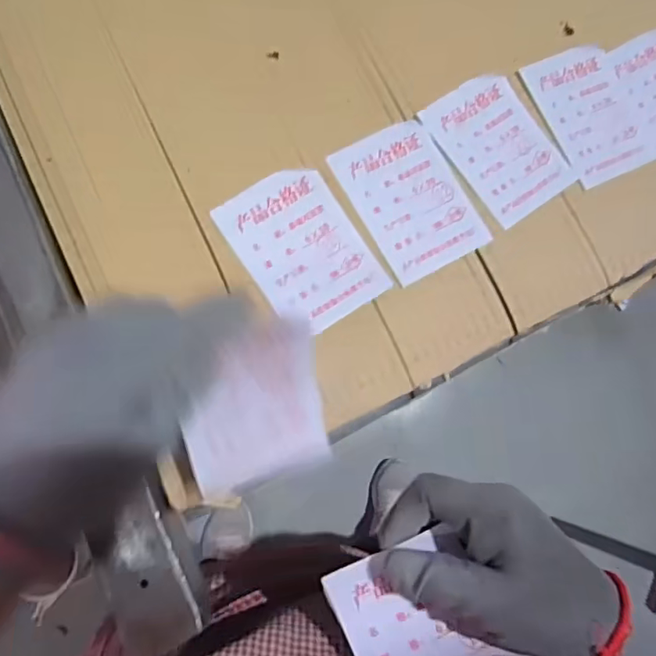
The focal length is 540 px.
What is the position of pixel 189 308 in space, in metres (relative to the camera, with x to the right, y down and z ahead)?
(-0.062, -0.009, 0.238)

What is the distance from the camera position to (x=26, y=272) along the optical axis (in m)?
0.30

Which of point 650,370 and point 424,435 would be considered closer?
point 424,435

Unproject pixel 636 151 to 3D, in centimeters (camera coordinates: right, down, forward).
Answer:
(23.3, -13.4, 40.8)

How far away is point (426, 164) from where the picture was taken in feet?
1.23

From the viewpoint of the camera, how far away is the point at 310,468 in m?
1.19

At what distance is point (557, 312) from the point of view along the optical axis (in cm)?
37.5

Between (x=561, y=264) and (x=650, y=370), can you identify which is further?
(x=650, y=370)

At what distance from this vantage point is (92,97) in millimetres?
349

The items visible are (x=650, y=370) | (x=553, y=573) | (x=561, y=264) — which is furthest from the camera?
(x=650, y=370)

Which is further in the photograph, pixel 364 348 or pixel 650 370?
pixel 650 370

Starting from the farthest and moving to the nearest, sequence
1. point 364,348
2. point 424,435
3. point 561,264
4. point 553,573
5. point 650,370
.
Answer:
point 650,370 → point 424,435 → point 561,264 → point 364,348 → point 553,573

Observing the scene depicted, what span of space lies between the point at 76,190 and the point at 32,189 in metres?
0.03

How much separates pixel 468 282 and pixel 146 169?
22.6 cm

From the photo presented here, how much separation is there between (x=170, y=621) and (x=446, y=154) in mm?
336

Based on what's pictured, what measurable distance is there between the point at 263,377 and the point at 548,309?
0.21 meters

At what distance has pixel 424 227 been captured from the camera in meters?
0.37

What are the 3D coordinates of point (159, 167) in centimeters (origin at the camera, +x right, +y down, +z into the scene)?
(-11.0, -10.5, 34.7)

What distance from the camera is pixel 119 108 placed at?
0.35 m

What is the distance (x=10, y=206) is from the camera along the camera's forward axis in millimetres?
311

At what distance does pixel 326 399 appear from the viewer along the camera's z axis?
0.33 m

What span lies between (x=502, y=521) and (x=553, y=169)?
0.26 metres

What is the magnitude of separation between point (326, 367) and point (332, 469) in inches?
35.43
